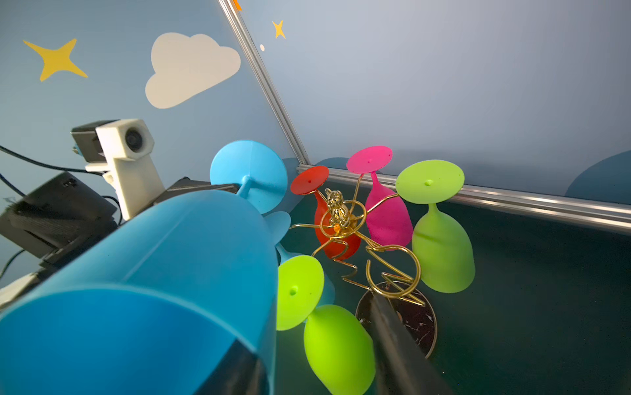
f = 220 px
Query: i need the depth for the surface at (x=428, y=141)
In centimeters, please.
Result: 55.6
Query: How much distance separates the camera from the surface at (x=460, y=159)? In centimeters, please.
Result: 53.3
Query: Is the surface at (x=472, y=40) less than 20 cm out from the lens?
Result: No
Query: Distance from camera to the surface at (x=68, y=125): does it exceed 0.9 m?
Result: No
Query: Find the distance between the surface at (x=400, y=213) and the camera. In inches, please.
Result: 15.4
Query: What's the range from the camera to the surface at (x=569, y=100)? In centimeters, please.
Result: 35.6
